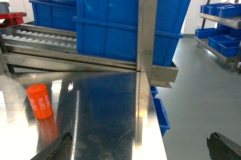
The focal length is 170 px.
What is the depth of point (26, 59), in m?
0.745
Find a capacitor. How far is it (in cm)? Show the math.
Position in the image: (40, 101)
Endpoints: (35, 84), (46, 118)
Size in pixels = sqrt((46 - 35)^2 + (118 - 84)^2) = 36 px
Real size ≈ 9.4 cm
Depth = focal length * real size / size in pixels = 170 * 9.4 / 36 = 44.4 cm
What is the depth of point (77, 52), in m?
0.815
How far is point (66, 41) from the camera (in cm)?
103.5
